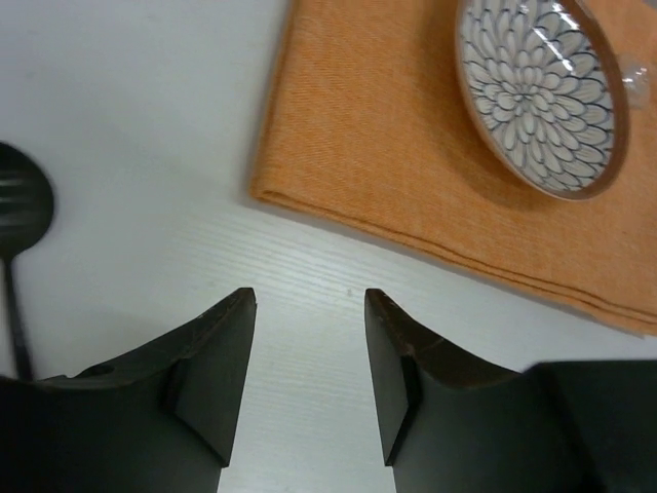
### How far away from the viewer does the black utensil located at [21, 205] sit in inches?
7.2 inches.

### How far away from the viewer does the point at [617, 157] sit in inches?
13.8 inches.

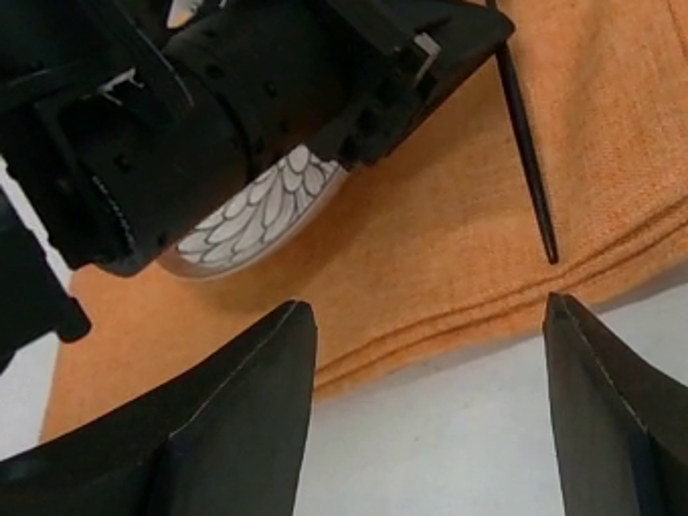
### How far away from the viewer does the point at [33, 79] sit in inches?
8.8 inches.

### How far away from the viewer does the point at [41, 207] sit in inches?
9.9 inches.

